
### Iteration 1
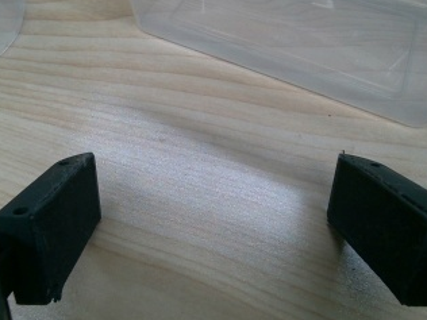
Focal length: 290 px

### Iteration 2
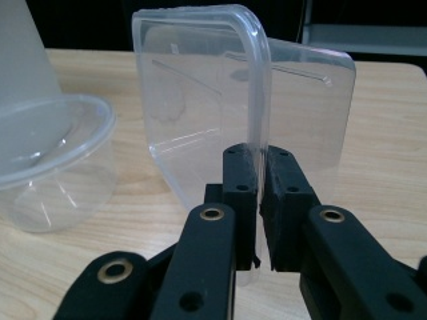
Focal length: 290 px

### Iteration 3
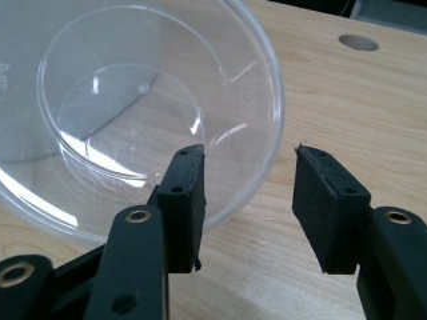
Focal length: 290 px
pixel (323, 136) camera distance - 21.6 cm
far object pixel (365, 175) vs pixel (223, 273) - pixel (365, 175)
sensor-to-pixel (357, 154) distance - 20.4 cm
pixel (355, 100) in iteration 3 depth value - 25.4 cm
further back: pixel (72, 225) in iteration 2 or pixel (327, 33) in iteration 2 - pixel (327, 33) in iteration 2
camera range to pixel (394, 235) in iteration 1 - 6.9 cm
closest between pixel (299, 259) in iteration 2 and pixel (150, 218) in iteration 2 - pixel (299, 259) in iteration 2
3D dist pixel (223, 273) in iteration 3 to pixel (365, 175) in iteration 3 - 11.7 cm
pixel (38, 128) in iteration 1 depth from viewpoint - 11.3 cm
